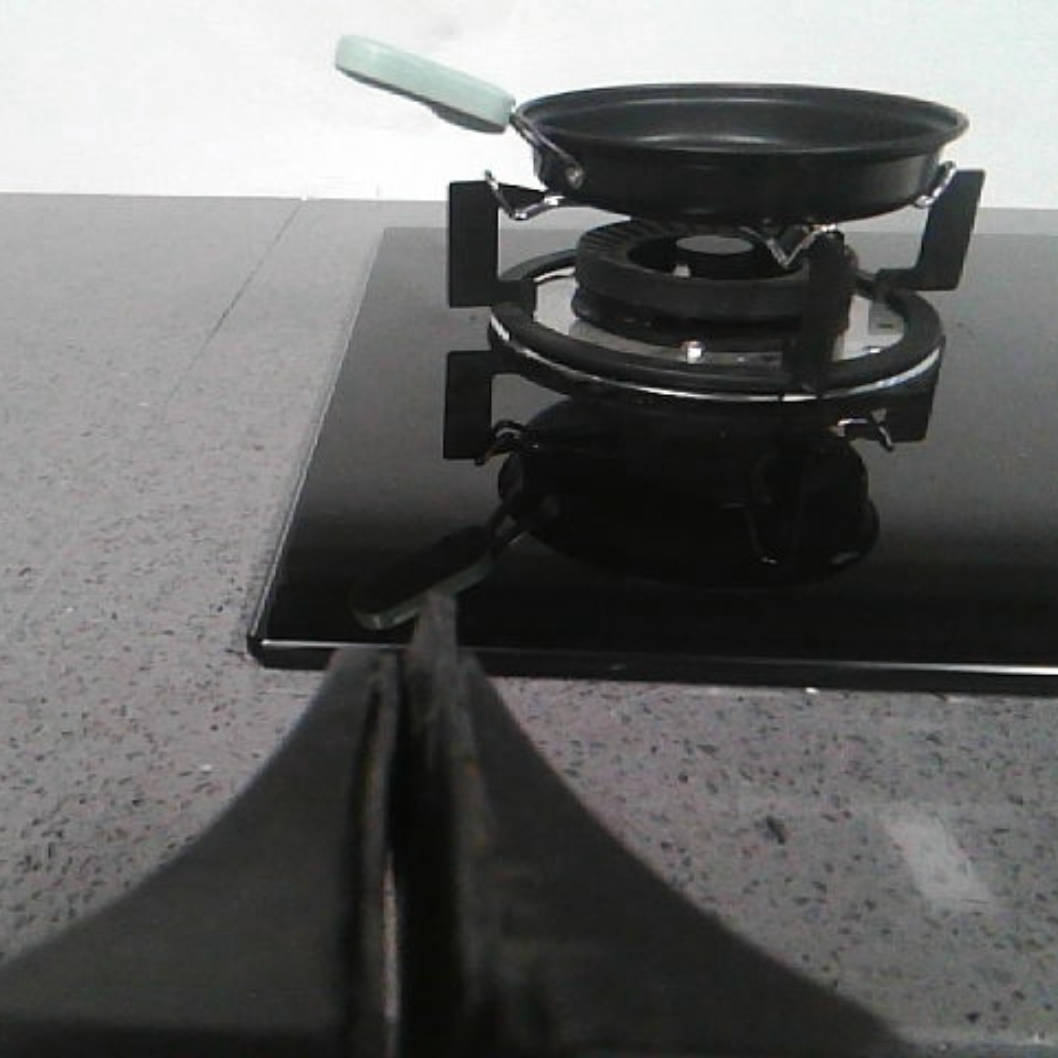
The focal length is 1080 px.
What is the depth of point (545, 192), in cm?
41.7
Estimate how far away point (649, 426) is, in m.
0.363
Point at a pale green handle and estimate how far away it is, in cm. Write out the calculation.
Position in the image: (419, 82)
Endpoints: (335, 49), (509, 118)
Span in pixels = sqrt((509 - 335)^2 + (118 - 49)^2) = 187 px
Real span ≈ 6.4 cm
Depth = focal length * real span / span in pixels = 1080 * 6.4 / 187 = 37.0 cm
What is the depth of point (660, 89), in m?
0.489
